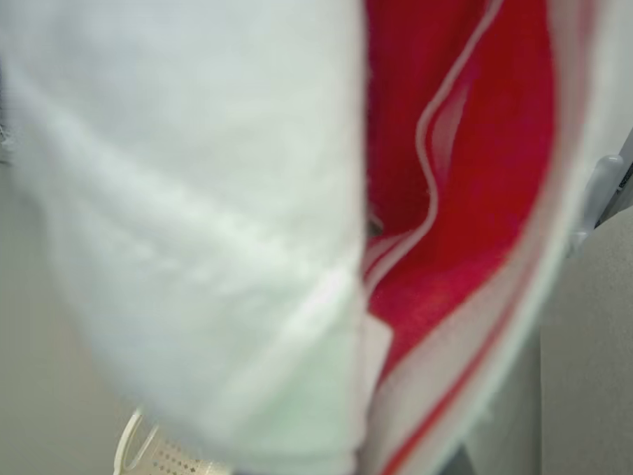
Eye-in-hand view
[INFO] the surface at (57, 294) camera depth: 0.793 meters
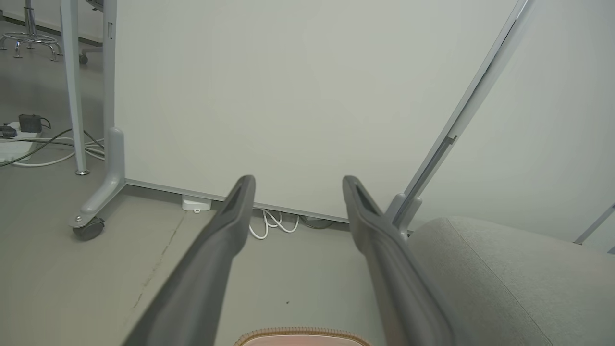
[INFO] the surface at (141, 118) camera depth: 0.646 meters
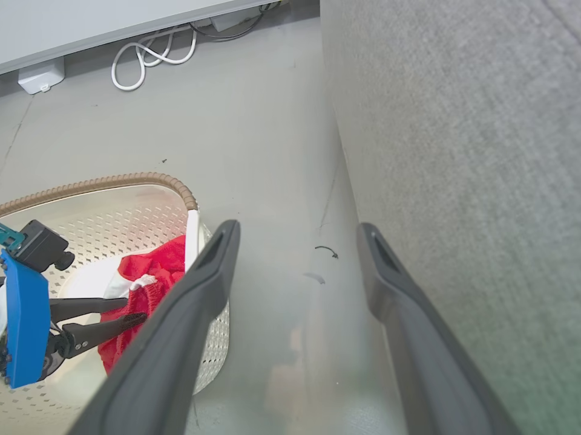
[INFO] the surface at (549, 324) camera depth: 0.075 meters
